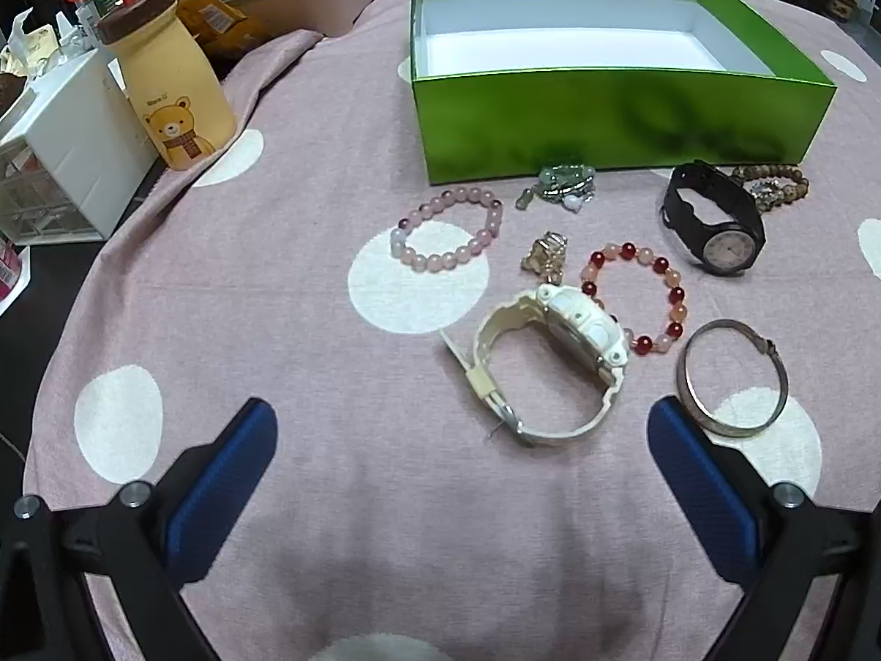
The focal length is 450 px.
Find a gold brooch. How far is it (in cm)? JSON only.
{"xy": [546, 254], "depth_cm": 21.6}
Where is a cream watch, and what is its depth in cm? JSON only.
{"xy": [552, 364], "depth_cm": 19.5}
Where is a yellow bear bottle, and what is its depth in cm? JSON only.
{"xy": [168, 82], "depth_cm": 24.5}
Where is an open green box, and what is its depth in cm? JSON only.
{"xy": [615, 118], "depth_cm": 22.7}
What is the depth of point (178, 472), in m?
0.07
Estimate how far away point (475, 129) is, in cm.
23.0
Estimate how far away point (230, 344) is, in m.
0.21
